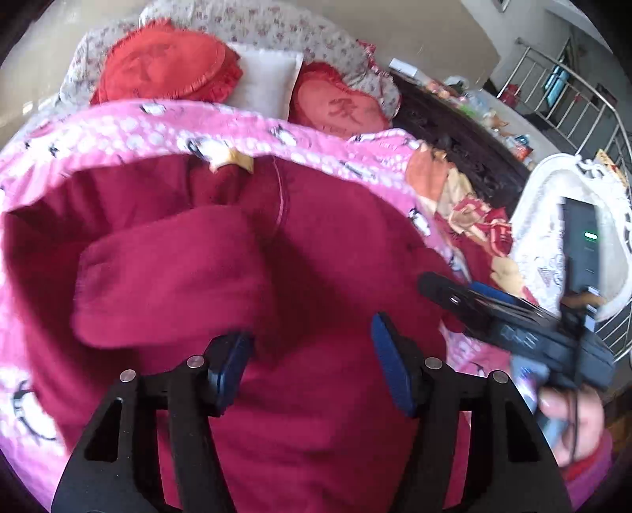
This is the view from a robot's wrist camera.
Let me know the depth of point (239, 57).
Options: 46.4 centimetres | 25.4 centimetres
46.4 centimetres
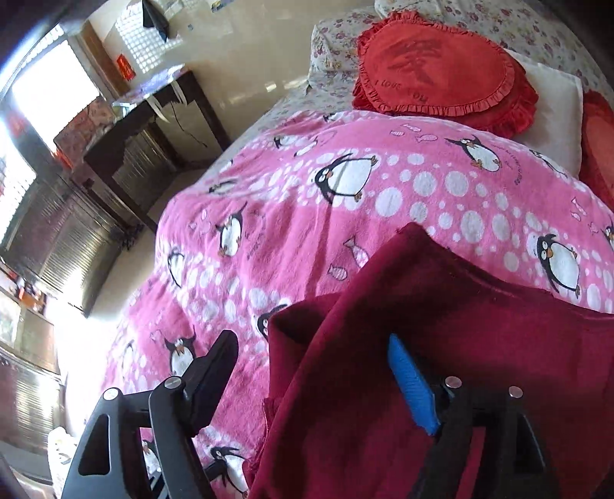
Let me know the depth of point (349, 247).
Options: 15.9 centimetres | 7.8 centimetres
15.9 centimetres
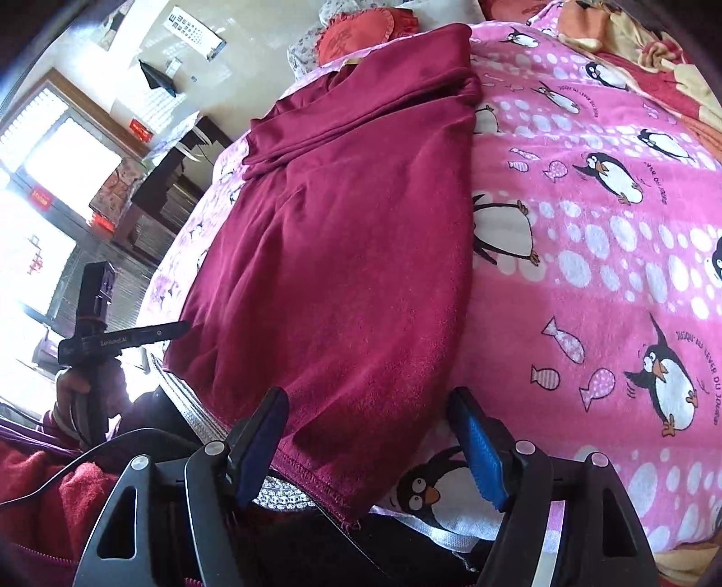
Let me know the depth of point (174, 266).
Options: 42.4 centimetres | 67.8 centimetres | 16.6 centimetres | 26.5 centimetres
42.4 centimetres
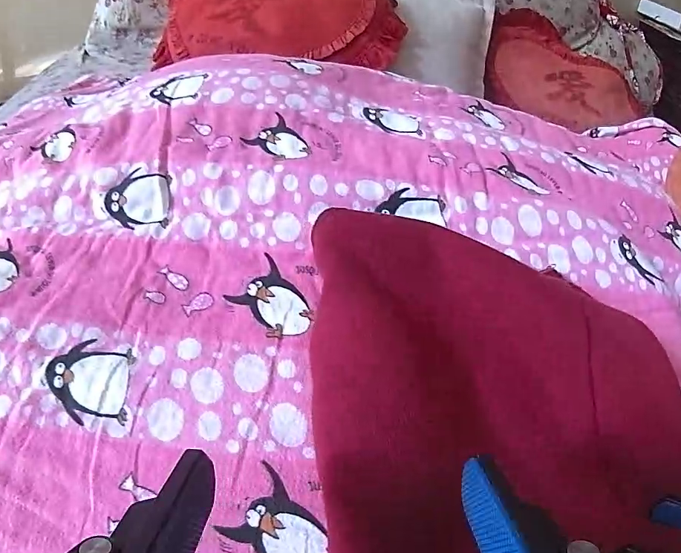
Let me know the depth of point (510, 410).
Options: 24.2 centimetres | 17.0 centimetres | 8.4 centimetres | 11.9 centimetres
17.0 centimetres
